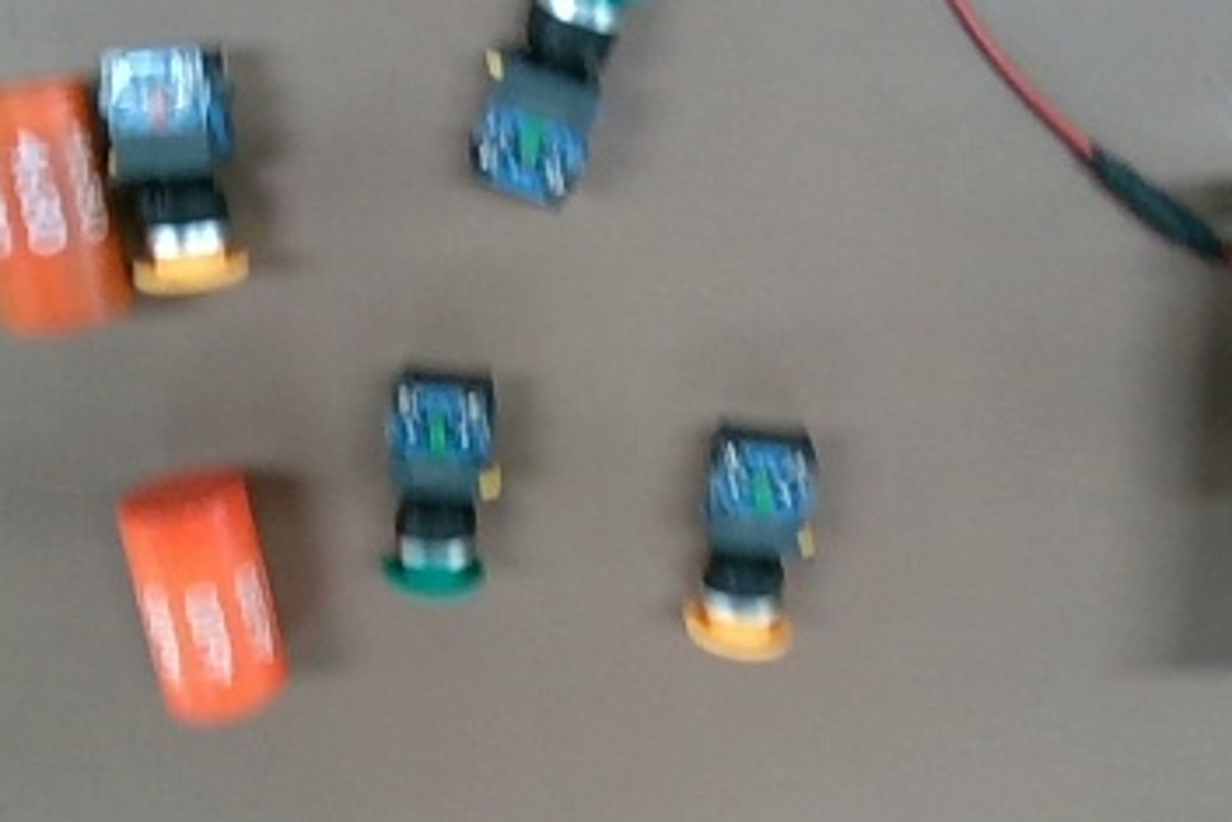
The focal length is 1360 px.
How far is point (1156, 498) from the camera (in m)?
0.493
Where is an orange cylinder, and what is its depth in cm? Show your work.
Location: (22, 134)
Opposite edges: (14, 82), (68, 331)
Size in pixels = √((68 - 14)² + (331 - 82)²) = 255 px
Real size ≈ 8.2 cm
Depth = focal length · real size / size in pixels = 1360 · 8.2 / 255 = 43.7 cm
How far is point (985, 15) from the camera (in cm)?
44.3
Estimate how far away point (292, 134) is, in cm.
46.8
